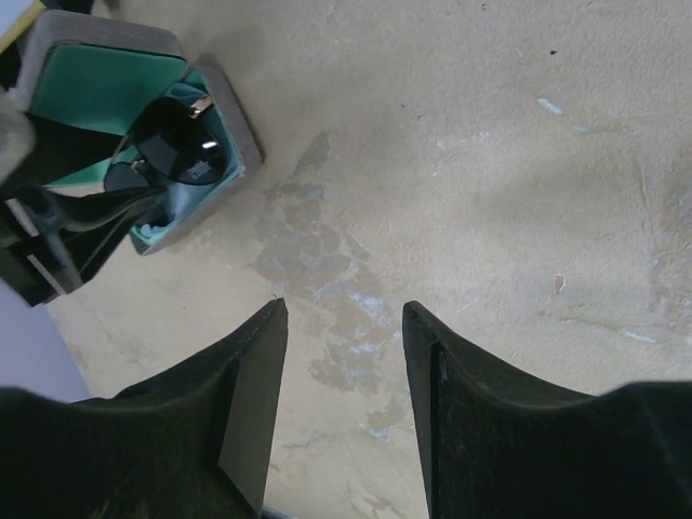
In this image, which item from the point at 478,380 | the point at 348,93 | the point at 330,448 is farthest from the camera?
the point at 330,448

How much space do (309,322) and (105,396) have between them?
480mm

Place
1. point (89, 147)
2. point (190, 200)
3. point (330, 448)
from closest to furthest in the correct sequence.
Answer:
point (89, 147) < point (190, 200) < point (330, 448)

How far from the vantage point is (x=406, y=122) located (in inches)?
7.57

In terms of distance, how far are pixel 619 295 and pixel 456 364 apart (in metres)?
0.119

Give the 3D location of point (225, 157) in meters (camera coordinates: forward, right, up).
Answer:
(0.246, -0.074, 0.063)

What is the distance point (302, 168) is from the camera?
23.7 cm

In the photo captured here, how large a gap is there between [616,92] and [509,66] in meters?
0.038

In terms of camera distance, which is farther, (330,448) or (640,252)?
(330,448)

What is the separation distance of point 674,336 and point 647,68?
0.330 feet

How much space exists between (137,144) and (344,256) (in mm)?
149

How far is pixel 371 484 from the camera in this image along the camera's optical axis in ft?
1.048

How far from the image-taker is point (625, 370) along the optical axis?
0.590ft

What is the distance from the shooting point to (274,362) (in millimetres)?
132

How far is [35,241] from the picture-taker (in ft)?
0.646

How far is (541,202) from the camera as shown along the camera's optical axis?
0.567ft

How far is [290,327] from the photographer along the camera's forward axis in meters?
0.298

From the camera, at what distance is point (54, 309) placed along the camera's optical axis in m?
0.585

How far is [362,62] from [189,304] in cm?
25.9

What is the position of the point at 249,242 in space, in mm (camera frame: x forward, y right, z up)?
(288, -70, 15)

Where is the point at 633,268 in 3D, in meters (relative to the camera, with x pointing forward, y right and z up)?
(0.163, 0.109, -0.001)

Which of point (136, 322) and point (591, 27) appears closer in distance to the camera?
point (591, 27)

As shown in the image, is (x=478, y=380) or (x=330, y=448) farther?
(x=330, y=448)
